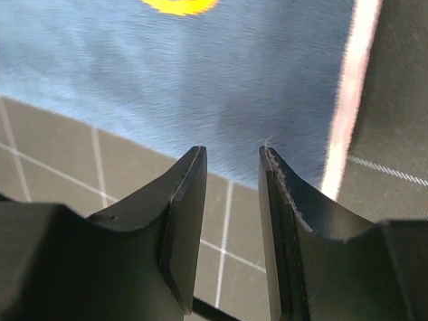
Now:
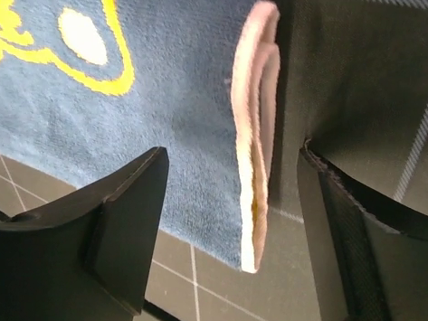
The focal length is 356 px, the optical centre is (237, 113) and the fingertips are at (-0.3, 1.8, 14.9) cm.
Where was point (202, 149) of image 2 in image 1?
[294, 68]
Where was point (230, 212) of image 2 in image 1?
[311, 148]
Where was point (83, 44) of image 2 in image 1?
out of view
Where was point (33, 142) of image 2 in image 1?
[70, 83]
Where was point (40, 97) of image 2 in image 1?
[89, 29]
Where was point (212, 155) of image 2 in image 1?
[306, 75]
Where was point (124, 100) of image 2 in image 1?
[204, 19]
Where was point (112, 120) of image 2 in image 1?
[181, 47]
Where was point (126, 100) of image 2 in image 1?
[207, 18]
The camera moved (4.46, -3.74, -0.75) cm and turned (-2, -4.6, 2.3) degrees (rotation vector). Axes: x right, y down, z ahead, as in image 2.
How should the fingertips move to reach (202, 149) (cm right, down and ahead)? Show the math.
Match in image 1: (294, 68)
Lens distortion: small
Corrected for the turn = (294, 68) rotated by (2, 4.6, -2.3) degrees = (322, 52)
Disparity in x = 322 − 202 = 120 px
Pixels from centre = 322 − 237 = 85 px
Depth = (focal length × move right − pixels from centre × move ahead) ÷ disparity = (356 × 4.46 − 85 × (-0.75)) ÷ 120 = (1587.76 − (-63.75)) ÷ 120 = 1651.51 ÷ 120 = 13.8 cm
Right of the camera = (x − centre x) × depth ÷ focal length = (202 − 237) × 13.8 ÷ 356 = -1.4 cm
Down from the camera = (y − centre y) × depth ÷ focal length = (149 − 113) × 13.8 ÷ 356 = 1.4 cm
Offset = (right, down, depth) − fingertips = (-1.4, 1.4, 13.8) − (-0.3, 1.8, 14.9) = (-1.1, -0.4, -1.1) cm
Is that point where the fingertips would close? maybe
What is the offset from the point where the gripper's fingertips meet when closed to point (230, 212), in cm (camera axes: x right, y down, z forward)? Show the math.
Match in image 1: (311, 148)
Lens distortion: small
Corrected for the turn = (311, 148) rotated by (2, 4.6, -2.3) degrees = (342, 132)
Disparity in x = 342 − 230 = 112 px
Pixels from centre = 342 − 237 = 105 px
Depth = (focal length × move right − pixels from centre × move ahead) ÷ disparity = (356 × 4.46 − 105 × (-0.75)) ÷ 112 = (1587.76 − (-78.75)) ÷ 112 = 1666.51 ÷ 112 = 14.9 cm
Right of the camera = (x − centre x) × depth ÷ focal length = (230 − 237) × 14.9 ÷ 356 = -0.3 cm
Down from the camera = (y − centre y) × depth ÷ focal length = (212 − 113) × 14.9 ÷ 356 = 4.1 cm
Offset = (right, down, depth) − fingertips = (-0.3, 4.1, 14.9) − (-0.3, 1.8, 14.9) = (0.0, 2.3, 0.0) cm
Is that point where the fingertips would close? maybe
